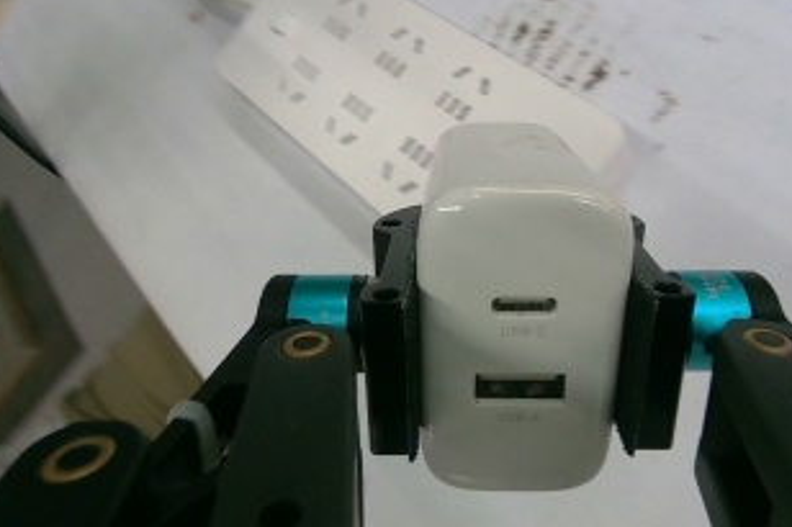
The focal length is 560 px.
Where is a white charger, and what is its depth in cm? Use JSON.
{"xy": [525, 232], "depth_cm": 7.8}
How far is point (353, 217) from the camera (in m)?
0.280
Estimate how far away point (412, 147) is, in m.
0.243
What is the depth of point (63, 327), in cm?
127.8
